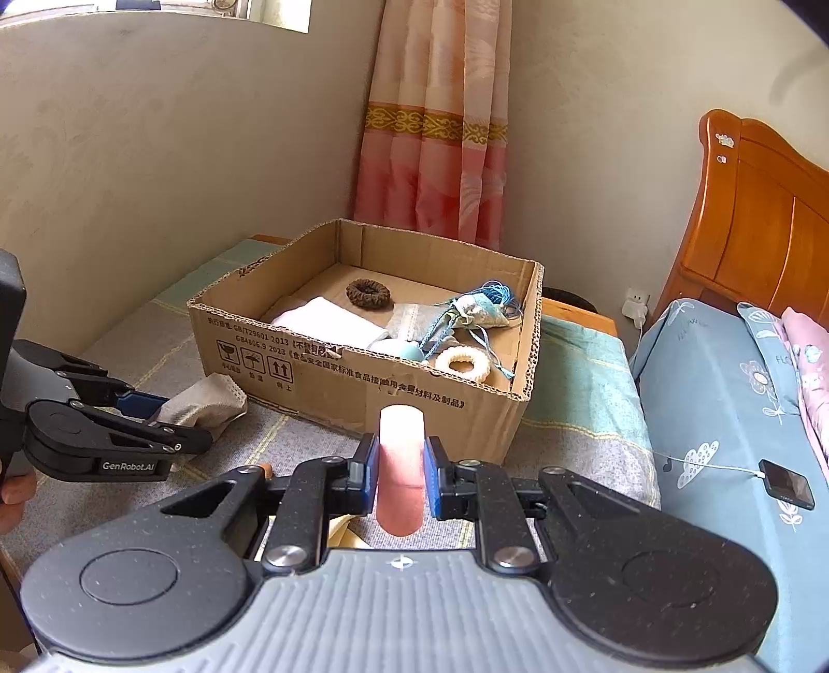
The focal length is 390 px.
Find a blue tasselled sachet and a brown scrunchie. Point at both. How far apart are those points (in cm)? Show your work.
Blue tasselled sachet: pixel (480, 308), depth ≈ 36.0 cm
Brown scrunchie: pixel (368, 294), depth ≈ 38.4 cm
Difference across the image ≈ 10.9 cm
Depth difference = 38.4 − 36.0 = 2.4 cm
Straight-line distance = √(difference across the image² + depth difference²) = √(10.9² + 2.4²) = 11.2 cm
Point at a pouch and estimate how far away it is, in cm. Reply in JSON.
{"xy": [208, 401], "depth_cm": 23.7}
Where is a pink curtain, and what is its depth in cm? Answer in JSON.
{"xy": [430, 130], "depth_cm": 73.0}
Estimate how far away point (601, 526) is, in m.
0.060
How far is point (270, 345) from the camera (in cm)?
24.7
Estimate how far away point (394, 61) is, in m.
0.673
